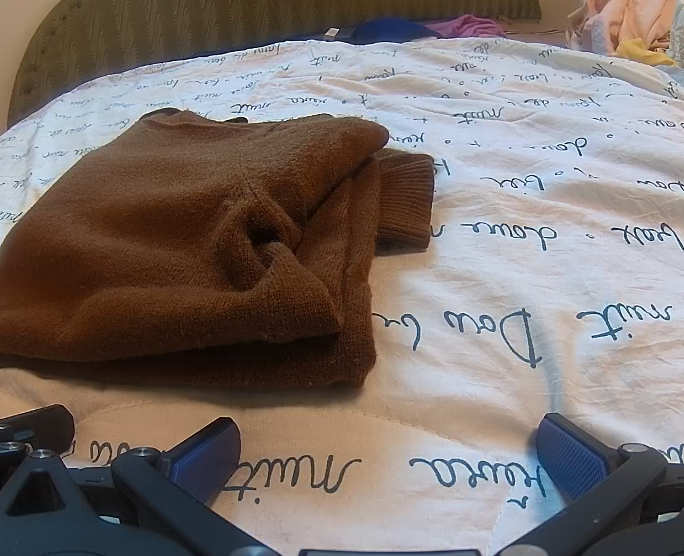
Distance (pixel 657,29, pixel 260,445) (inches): 37.5
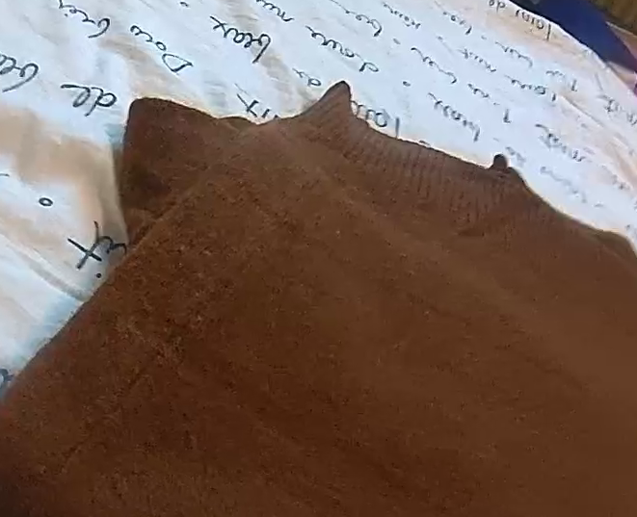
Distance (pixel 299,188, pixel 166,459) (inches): 4.6
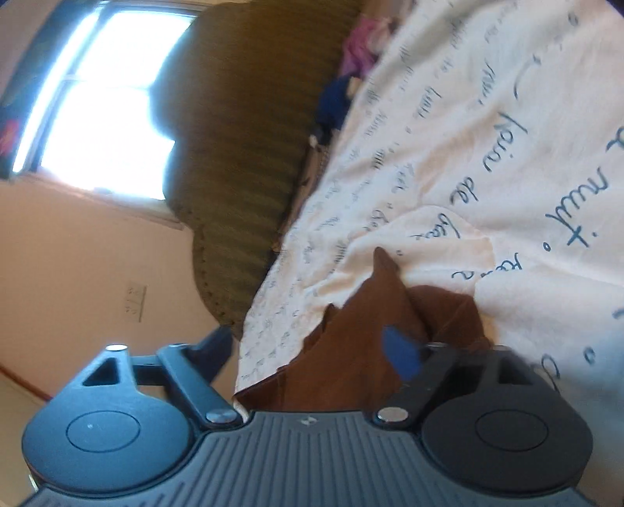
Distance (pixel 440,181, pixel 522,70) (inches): 3.7
